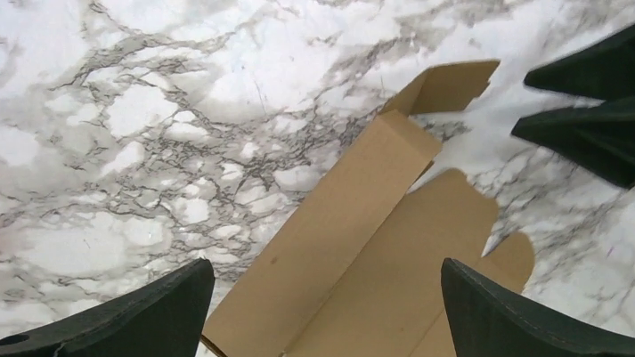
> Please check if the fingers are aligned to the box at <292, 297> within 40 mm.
no
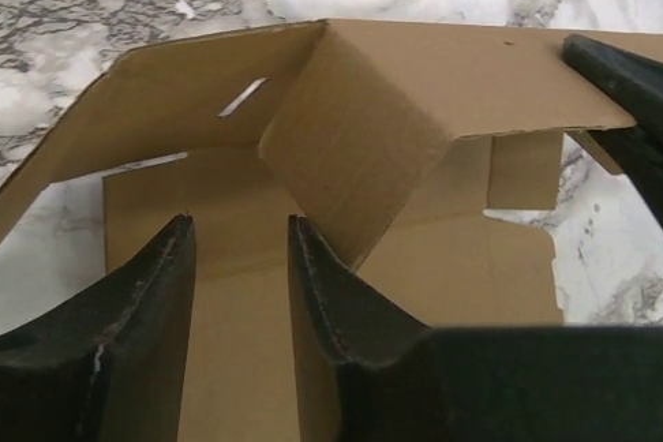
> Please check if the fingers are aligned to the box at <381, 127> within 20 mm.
no
